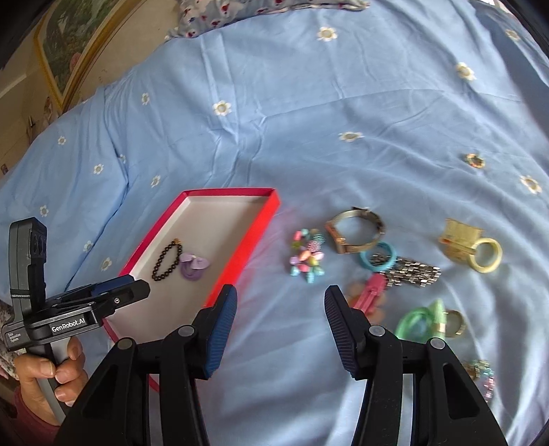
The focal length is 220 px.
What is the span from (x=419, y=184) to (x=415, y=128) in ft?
0.542

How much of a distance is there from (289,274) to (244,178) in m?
0.253

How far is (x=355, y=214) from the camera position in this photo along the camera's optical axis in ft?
0.782

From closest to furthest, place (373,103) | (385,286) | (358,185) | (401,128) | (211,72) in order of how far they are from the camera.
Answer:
(385,286) → (358,185) → (401,128) → (373,103) → (211,72)

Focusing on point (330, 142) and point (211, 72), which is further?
point (211, 72)

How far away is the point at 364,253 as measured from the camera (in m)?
0.200

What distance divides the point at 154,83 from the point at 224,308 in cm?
72.8

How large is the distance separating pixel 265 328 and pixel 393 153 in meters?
0.290

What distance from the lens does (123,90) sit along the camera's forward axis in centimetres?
56.4

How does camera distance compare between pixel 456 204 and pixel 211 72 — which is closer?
pixel 456 204

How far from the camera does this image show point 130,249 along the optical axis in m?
0.421

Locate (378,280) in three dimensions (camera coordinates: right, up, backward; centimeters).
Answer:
(8.8, -4.9, -16.5)

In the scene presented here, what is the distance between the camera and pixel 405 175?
240 millimetres

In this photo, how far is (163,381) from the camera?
0.152ft

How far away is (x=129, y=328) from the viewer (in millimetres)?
236

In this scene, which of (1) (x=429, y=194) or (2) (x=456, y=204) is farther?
(1) (x=429, y=194)

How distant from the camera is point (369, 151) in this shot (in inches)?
12.00

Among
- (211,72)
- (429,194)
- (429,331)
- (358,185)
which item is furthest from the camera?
(211,72)

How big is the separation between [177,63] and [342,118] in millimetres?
491

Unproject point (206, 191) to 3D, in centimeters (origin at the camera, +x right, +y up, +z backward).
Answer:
(-11.8, 5.6, -36.5)

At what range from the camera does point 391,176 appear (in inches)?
9.53

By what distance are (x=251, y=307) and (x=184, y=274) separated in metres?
0.122

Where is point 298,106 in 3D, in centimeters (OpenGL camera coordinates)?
(5.3, 26.5, -44.1)
